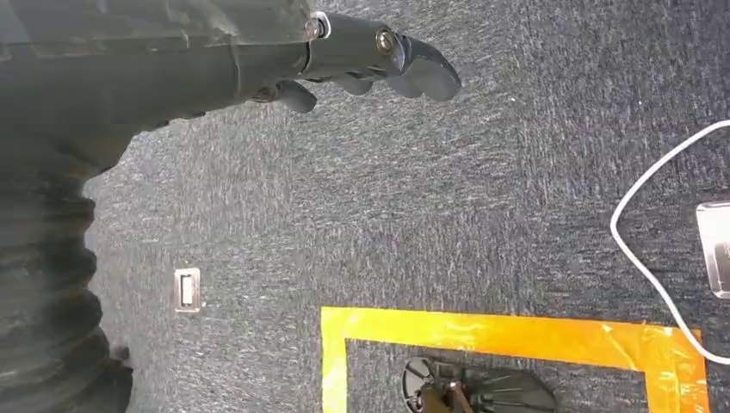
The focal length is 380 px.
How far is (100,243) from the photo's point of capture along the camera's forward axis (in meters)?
1.474

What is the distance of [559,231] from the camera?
1.809 ft

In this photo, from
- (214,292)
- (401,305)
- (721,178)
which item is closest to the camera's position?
(721,178)

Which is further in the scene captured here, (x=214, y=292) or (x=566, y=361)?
(x=214, y=292)

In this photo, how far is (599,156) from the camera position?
53.2 cm

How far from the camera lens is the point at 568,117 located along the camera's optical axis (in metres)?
0.559

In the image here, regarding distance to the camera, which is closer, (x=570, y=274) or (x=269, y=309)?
(x=570, y=274)

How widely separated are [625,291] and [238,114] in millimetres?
934

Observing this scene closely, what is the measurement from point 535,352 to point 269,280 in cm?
59.6

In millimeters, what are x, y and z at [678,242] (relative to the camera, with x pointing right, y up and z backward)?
(404, -43, -475)

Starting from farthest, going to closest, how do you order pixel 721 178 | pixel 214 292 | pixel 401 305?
pixel 214 292 > pixel 401 305 > pixel 721 178

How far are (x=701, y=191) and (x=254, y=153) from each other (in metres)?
0.870

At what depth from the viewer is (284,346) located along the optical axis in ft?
2.827

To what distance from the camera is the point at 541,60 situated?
0.589m

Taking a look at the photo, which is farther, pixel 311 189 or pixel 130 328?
pixel 130 328

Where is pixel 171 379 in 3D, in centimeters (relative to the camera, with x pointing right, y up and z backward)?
(-58.8, -52.3, -113.6)

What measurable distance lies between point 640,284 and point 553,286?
4.15 inches

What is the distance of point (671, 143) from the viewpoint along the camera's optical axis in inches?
19.26

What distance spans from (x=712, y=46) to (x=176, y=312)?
4.330 feet

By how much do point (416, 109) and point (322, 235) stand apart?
0.325 m

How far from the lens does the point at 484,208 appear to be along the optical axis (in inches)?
24.18

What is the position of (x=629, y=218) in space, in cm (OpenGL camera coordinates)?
(36.3, -1.4, -50.6)

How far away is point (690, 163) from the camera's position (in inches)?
18.70
